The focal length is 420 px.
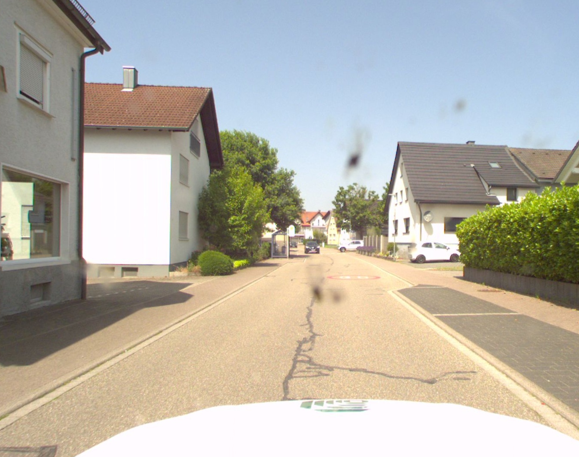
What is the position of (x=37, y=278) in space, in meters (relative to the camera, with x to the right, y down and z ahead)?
(-5.22, 1.05, 9.33)

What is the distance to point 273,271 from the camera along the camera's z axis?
22.6 m

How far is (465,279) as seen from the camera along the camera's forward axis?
16143mm

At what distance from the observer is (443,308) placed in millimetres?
9047

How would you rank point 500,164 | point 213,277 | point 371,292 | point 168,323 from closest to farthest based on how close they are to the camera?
1. point 168,323
2. point 371,292
3. point 213,277
4. point 500,164

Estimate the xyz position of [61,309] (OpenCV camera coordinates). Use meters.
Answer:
(-4.75, 1.70, 9.28)

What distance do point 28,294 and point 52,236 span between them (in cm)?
210

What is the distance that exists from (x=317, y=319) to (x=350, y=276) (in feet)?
35.3

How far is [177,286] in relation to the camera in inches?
592

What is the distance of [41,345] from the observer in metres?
6.38

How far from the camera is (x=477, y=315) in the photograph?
810 cm

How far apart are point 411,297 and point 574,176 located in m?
11.1

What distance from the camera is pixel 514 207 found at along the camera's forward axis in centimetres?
1164

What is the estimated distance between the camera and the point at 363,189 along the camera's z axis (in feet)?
213

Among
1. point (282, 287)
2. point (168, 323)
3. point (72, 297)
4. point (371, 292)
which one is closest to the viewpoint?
point (168, 323)

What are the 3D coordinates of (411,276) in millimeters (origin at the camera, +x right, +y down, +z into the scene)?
(5469, 2110, 18031)

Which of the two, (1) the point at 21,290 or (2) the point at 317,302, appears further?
(2) the point at 317,302

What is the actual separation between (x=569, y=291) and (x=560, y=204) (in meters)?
2.28

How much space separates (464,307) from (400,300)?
6.25 feet

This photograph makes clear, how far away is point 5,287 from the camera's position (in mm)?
8245

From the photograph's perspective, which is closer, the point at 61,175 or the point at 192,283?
the point at 61,175

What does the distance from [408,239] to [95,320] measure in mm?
27579

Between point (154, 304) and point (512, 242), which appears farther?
point (512, 242)
